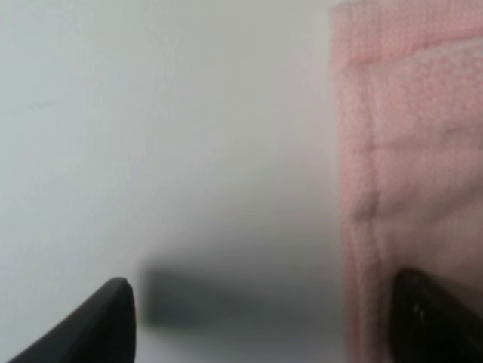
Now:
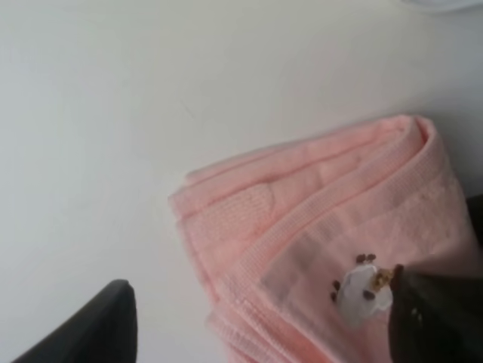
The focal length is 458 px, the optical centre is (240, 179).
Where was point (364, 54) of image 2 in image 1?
out of view
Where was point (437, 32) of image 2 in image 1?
out of view
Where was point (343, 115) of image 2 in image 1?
out of view
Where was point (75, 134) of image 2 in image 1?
out of view
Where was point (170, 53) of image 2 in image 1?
out of view
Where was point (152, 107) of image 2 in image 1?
out of view
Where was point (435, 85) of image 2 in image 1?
out of view
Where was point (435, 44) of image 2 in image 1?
out of view
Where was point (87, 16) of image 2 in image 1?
out of view
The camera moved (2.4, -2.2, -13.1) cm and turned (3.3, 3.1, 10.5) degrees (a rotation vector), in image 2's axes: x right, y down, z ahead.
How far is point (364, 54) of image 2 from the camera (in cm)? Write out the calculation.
Same point in image 1: out of view, so can't triangulate
Estimated depth ≈ 19.6 cm
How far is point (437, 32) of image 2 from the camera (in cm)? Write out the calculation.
Same point in image 1: out of view, so can't triangulate
Estimated depth ≈ 19.4 cm
